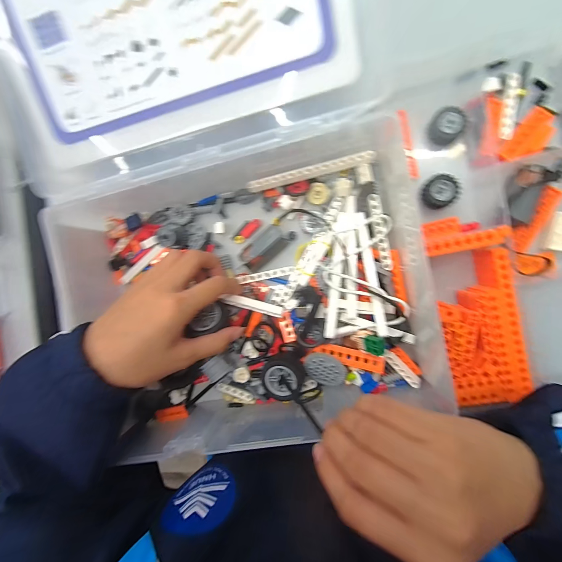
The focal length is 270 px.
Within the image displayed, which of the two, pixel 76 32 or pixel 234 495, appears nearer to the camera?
pixel 76 32

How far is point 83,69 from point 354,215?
250 millimetres

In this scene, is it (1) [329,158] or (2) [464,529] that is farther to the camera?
(1) [329,158]

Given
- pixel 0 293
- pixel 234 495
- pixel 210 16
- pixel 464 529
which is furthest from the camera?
pixel 0 293

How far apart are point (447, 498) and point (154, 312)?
20.7 cm

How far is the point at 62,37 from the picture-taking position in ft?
0.678

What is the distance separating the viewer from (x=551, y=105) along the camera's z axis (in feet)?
0.782

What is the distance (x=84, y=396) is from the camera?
18.3 centimetres

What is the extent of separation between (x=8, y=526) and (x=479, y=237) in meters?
0.460

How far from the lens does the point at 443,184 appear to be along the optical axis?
0.247 metres

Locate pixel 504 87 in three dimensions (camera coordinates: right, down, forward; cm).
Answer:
(19.7, -17.1, 24.0)

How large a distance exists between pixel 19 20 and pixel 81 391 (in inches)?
10.99

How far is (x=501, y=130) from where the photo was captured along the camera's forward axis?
24.3 centimetres

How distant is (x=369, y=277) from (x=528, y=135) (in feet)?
0.607

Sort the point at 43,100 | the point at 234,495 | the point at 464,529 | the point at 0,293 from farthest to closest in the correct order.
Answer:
the point at 0,293 > the point at 234,495 > the point at 43,100 > the point at 464,529

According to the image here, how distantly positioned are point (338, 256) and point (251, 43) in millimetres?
178

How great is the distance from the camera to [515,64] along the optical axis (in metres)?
0.242

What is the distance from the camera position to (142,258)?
286 mm

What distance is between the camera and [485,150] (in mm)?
248

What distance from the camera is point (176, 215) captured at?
28.1cm

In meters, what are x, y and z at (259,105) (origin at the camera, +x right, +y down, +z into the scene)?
(-0.017, -0.133, 0.207)

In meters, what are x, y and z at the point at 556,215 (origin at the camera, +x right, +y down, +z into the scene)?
(0.241, -0.057, 0.239)

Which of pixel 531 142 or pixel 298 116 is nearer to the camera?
pixel 298 116
